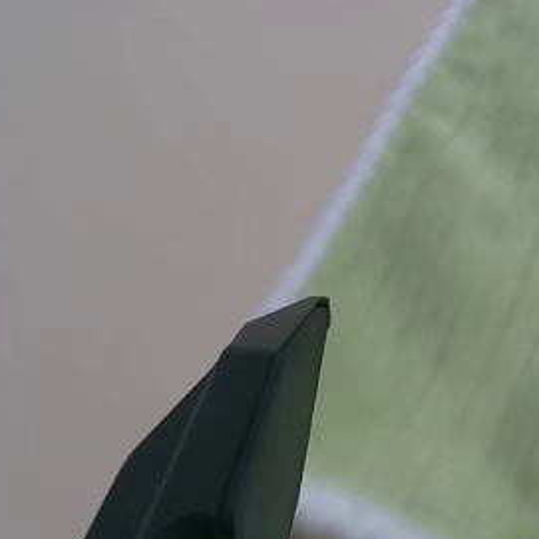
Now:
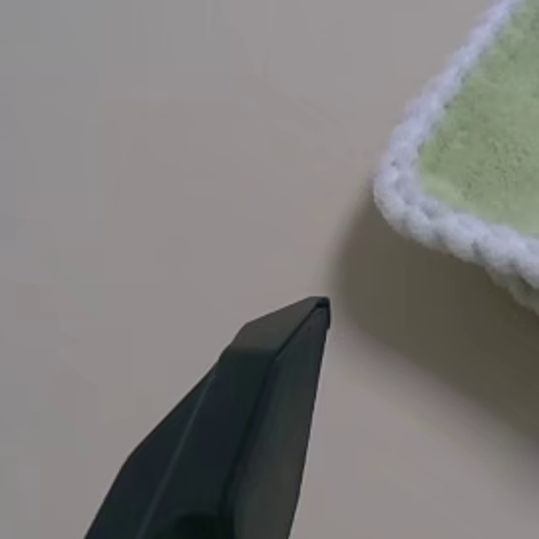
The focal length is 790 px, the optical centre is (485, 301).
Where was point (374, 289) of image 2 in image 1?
hidden
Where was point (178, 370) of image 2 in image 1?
out of view
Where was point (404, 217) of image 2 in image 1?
hidden
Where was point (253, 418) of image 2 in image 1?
on the gripper
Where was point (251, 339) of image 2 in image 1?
on the gripper
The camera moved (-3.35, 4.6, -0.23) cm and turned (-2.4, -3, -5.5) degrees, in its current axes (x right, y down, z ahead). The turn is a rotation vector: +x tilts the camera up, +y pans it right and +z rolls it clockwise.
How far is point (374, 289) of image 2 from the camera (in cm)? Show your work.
Match in image 1: hidden, so can't triangulate
Estimated depth ≈ 20.1 cm
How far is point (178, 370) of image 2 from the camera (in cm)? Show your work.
Match in image 1: out of view, so can't triangulate
Estimated depth ≈ 18.9 cm
